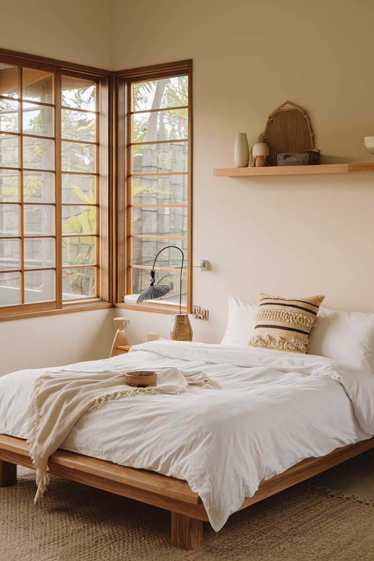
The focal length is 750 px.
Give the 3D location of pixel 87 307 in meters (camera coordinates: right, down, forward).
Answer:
(-0.80, 0.21, 5.96)

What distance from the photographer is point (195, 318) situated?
224 inches

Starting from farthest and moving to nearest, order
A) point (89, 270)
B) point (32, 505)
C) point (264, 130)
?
point (89, 270), point (264, 130), point (32, 505)

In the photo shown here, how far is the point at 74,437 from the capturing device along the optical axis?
3.49 meters

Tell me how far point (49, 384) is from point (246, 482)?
117cm

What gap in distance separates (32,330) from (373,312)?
96.9 inches

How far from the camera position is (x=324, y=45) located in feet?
16.0

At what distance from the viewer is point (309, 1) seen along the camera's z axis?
493cm

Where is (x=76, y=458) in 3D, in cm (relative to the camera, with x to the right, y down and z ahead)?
(-51, 82, 344)

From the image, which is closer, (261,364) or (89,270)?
(261,364)

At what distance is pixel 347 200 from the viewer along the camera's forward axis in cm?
484

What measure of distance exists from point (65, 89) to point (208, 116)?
3.83 feet

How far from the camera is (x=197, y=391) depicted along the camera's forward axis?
377 cm

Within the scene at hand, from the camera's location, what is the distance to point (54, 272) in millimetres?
5756

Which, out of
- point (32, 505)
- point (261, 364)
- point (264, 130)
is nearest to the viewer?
point (32, 505)

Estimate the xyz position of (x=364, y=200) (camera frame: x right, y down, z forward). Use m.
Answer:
(1.12, -0.51, 4.76)

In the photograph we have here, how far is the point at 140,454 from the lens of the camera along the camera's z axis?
323 cm

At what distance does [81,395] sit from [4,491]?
72cm

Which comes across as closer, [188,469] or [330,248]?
[188,469]

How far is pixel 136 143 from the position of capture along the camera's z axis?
6.08 meters

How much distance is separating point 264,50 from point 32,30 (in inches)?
65.5

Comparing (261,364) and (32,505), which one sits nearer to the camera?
(32,505)

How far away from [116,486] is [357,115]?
9.24 ft
